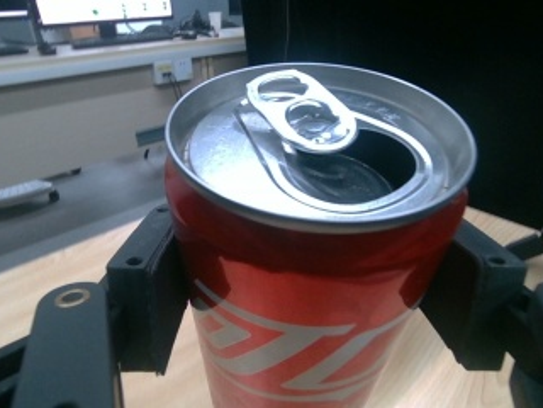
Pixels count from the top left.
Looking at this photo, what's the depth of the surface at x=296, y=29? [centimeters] 133.8 centimeters
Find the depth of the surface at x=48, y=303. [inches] 2.4 inches
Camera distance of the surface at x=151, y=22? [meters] 1.846 meters
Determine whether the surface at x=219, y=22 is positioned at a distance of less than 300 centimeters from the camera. yes
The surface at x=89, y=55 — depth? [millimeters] 1330 millimeters
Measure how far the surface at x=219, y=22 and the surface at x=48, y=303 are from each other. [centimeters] 215.5 centimeters
